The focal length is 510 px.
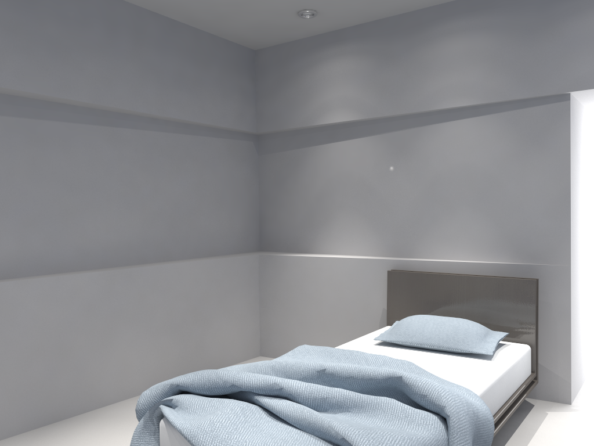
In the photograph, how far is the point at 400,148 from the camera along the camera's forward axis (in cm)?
399

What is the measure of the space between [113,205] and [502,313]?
2.74 metres

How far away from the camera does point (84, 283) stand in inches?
130

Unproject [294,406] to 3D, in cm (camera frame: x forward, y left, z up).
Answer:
(201, 1, -71)

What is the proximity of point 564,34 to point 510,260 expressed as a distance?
1490mm

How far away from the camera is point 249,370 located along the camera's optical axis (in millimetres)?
2524

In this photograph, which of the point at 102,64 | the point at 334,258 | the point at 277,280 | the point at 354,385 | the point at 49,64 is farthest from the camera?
the point at 277,280

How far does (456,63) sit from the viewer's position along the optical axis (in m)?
3.65

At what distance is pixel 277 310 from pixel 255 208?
0.99 metres

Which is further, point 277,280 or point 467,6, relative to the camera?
point 277,280

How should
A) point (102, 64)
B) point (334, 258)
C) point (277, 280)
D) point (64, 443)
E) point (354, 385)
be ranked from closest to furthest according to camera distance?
1. point (354, 385)
2. point (64, 443)
3. point (102, 64)
4. point (334, 258)
5. point (277, 280)

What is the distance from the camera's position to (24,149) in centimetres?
314

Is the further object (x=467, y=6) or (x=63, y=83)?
(x=467, y=6)

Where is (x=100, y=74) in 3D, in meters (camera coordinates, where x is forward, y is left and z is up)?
(3.41, 1.30, 0.98)

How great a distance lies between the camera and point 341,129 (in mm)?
4301

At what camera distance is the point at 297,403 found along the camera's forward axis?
6.85 ft

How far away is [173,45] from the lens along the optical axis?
3913 millimetres

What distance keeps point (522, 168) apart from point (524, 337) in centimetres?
111

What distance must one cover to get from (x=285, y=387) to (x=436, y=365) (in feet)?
3.54

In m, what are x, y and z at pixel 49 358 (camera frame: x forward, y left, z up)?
(3.14, 1.51, -0.82)

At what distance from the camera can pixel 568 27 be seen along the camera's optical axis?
10.6 ft

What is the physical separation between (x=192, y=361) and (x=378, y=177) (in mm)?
2047

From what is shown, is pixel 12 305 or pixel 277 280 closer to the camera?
pixel 12 305
